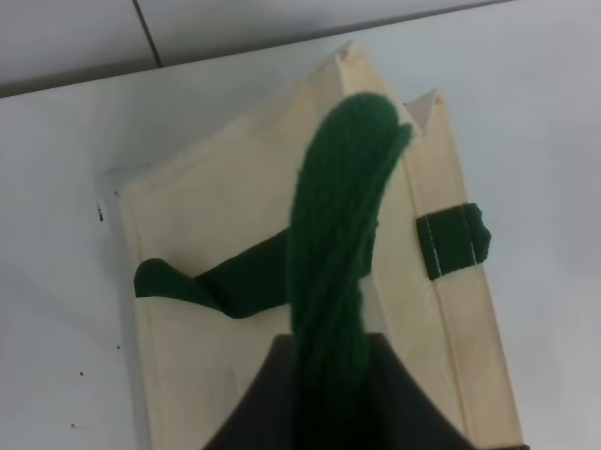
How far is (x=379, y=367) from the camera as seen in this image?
4.07 inches

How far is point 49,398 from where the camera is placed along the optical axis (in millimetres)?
443

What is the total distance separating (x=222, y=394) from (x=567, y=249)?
0.937 feet

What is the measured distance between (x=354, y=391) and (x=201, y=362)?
14.09 inches

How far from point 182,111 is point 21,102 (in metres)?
0.122

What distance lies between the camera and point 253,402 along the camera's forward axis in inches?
3.69

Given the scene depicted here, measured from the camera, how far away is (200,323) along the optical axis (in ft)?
1.460

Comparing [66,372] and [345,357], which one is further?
[66,372]

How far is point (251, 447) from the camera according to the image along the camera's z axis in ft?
0.269

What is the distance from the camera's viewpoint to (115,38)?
1.501ft

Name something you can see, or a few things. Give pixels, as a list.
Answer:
- bag (237, 187)
- handle (337, 247)

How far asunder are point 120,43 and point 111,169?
3.73 inches

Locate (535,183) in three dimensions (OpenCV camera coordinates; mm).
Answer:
(187, -33, 484)

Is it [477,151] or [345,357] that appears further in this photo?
[477,151]

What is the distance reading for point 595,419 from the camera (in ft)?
1.483

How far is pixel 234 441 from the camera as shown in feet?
0.274

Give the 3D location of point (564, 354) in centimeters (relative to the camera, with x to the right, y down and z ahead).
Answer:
(20.0, 9.8, 46.0)
